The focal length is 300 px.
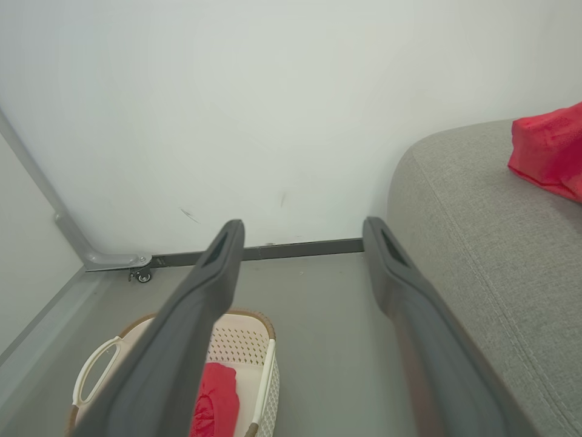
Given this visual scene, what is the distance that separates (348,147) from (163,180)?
43.5 centimetres

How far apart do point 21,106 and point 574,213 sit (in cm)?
95.8

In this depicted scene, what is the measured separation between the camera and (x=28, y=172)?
27.37 inches

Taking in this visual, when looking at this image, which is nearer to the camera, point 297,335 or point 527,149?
point 527,149

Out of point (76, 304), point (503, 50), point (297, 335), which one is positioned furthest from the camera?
point (76, 304)

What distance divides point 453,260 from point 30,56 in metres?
0.821

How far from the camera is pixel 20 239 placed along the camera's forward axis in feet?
2.174

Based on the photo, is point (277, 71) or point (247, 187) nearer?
point (277, 71)

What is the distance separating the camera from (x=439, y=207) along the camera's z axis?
13.98 inches

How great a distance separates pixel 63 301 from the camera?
2.468ft

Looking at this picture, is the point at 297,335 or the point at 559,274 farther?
the point at 297,335

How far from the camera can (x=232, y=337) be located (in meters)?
0.543

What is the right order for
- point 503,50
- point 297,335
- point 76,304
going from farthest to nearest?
1. point 76,304
2. point 297,335
3. point 503,50

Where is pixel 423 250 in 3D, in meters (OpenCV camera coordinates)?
(0.160, 0.038, 0.364)

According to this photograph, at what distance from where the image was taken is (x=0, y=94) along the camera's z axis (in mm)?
618

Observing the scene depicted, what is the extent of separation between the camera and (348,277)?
72.8 centimetres

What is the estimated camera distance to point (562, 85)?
1.612 feet

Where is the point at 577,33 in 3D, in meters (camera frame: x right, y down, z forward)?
(0.448, -0.289, 0.443)

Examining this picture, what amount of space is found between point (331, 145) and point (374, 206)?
0.592ft

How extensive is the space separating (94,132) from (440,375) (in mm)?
787

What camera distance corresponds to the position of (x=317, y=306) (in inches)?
26.55

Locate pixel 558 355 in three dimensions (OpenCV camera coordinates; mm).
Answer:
(179, 92, 195)

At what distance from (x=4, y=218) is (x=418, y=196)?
841 mm
